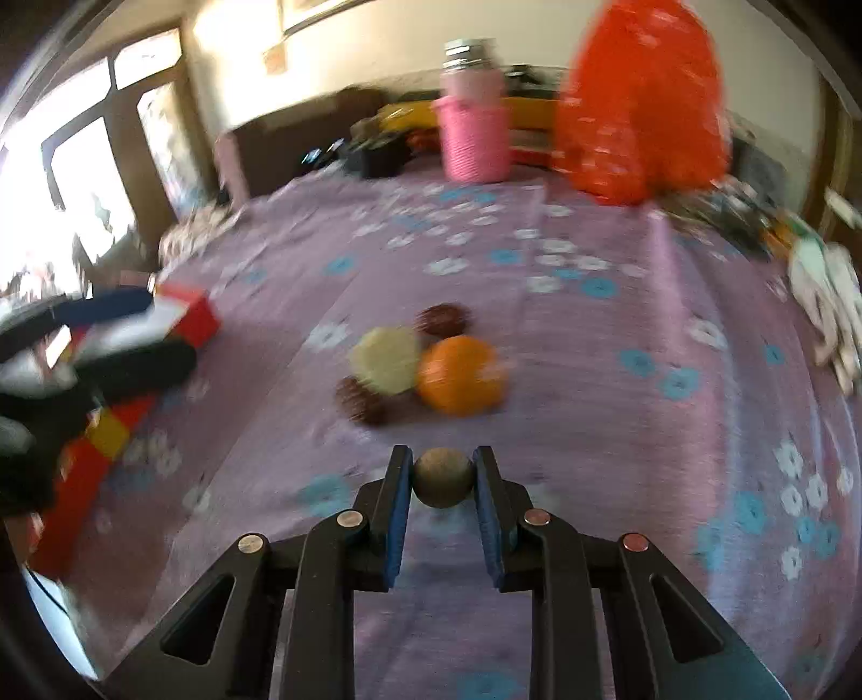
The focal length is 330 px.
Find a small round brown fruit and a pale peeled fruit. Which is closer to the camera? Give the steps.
Small round brown fruit: pixel (441, 322), depth ≈ 17.5 cm
Pale peeled fruit: pixel (384, 361), depth ≈ 14.2 cm
Depths: 14.2 < 17.5
Closer to the camera: pale peeled fruit
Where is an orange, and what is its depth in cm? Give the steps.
Location: (459, 377)
Opposite edges: (417, 390), (499, 363)
Span in pixels = √((499 - 417)² + (390 - 363)²) = 86 px
Physical span ≈ 3.7 cm
Distance = focal length · physical span / span in pixels = 330 · 3.7 / 86 = 14.2 cm
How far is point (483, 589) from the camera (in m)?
0.099
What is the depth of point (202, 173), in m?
2.165
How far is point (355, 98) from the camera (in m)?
1.239
